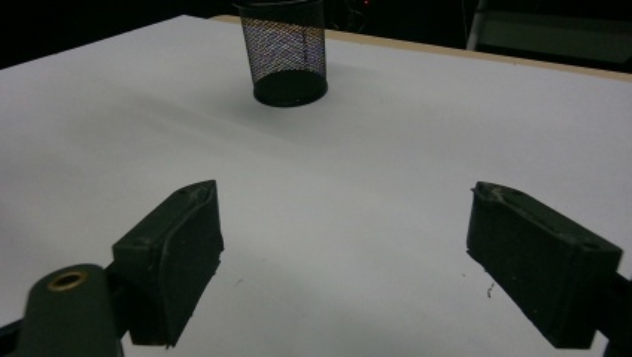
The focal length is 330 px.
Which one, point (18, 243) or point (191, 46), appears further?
point (191, 46)

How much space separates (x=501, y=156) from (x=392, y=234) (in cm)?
12.1

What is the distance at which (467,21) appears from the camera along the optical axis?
159.0 cm

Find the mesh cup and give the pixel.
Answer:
(288,51)

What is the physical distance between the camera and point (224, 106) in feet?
1.133

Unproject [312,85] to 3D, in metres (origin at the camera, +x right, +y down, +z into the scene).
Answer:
(-0.003, -0.094, 0.330)

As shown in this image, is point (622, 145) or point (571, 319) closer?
point (571, 319)

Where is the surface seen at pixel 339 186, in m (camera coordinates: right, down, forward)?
(0.017, 0.006, 0.238)

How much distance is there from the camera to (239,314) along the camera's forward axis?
16.8 cm

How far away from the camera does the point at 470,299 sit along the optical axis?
0.547ft

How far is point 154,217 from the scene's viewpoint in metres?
0.073

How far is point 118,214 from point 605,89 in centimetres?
45.6

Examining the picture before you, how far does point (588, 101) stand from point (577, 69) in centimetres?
10.8

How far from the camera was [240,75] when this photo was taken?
0.407m

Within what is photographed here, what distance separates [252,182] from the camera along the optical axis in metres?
0.248

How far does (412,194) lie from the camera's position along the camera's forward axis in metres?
0.228

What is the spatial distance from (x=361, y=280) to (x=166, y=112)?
0.277 metres

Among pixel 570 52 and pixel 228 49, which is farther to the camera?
pixel 570 52
